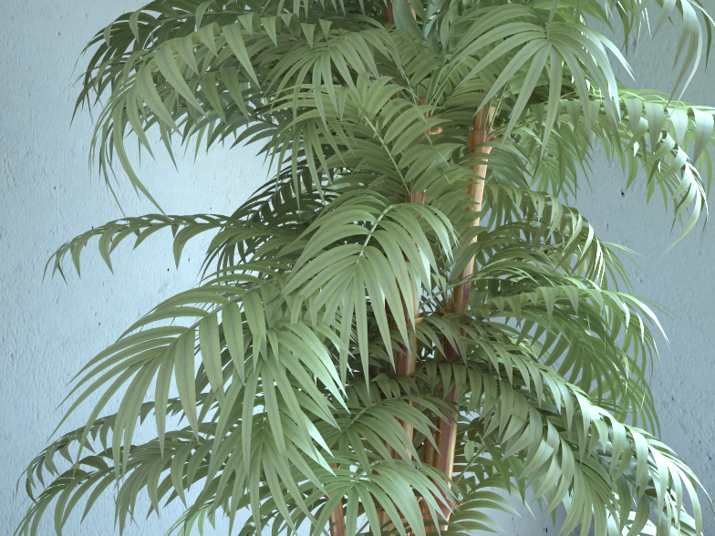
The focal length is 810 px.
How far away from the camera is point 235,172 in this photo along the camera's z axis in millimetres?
2123

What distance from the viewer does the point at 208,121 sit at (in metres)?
1.20

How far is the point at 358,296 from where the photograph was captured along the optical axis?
0.78 metres

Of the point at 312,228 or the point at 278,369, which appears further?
the point at 312,228

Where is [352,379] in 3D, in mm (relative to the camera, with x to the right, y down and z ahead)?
(-7, 157, 1132)

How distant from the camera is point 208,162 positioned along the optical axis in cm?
207

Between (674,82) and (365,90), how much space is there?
3.60 ft

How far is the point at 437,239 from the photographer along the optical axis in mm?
1059

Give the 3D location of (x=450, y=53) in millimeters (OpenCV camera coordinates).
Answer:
(113, -263, 996)

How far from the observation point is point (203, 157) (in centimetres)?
207

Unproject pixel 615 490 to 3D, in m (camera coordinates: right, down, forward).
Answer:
(0.41, 0.35, 1.29)

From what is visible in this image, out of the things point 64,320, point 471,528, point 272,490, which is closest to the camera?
point 272,490

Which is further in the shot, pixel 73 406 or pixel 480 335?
pixel 480 335

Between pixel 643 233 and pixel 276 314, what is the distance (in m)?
1.42

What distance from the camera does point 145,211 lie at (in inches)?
77.7

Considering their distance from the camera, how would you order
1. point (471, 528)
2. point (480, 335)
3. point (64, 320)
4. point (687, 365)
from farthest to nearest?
1. point (687, 365)
2. point (64, 320)
3. point (471, 528)
4. point (480, 335)

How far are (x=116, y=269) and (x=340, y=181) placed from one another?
109cm

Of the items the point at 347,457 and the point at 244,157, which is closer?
the point at 347,457

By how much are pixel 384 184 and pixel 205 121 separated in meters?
0.33

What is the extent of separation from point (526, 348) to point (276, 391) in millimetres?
626

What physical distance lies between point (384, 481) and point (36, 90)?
1407mm

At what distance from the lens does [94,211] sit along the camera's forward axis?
1897mm

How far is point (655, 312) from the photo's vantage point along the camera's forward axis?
2.10 meters
